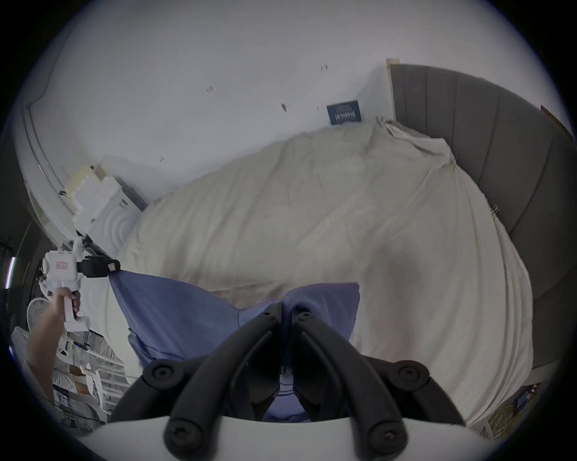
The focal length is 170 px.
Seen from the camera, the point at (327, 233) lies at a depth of 375 millimetres.
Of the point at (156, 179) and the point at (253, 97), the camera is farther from the point at (156, 179).
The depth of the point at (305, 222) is 420 millimetres.
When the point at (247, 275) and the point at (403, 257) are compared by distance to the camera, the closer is the point at (403, 257).
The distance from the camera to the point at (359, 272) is 295 millimetres.
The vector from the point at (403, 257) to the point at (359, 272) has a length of 90 millimetres.
